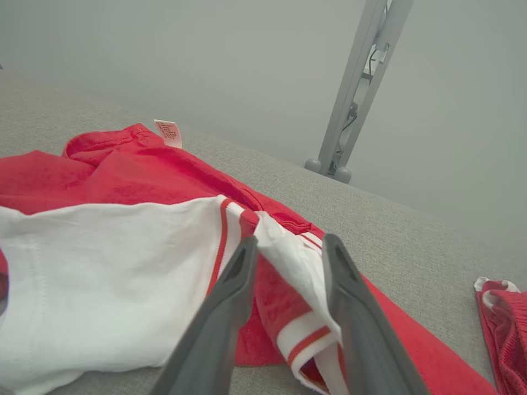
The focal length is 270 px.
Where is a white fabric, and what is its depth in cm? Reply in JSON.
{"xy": [112, 262], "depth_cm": 13.7}
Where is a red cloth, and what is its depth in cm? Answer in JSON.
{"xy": [117, 166], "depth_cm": 18.4}
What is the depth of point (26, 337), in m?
0.117
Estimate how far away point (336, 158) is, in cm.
63.2
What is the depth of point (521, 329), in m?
0.184
